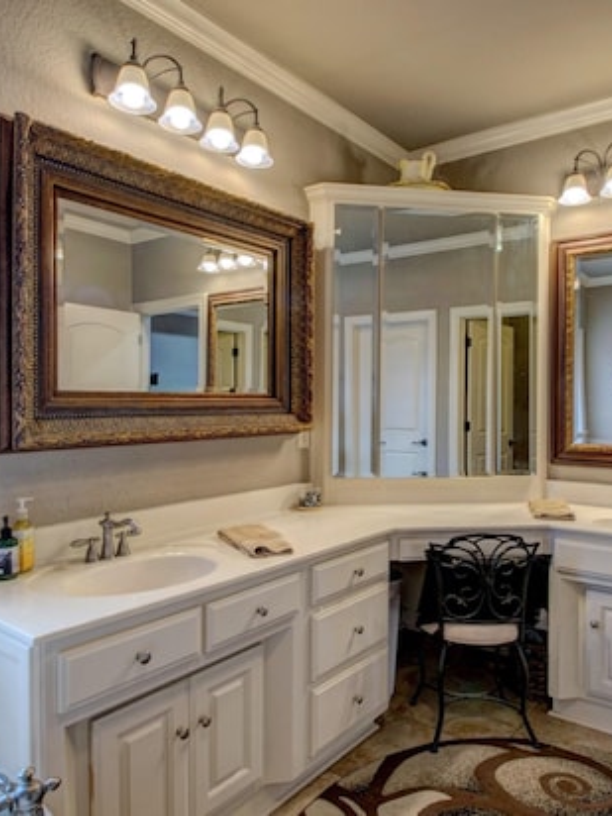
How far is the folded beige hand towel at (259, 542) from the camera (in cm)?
210.8
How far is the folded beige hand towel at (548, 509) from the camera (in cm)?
273.3
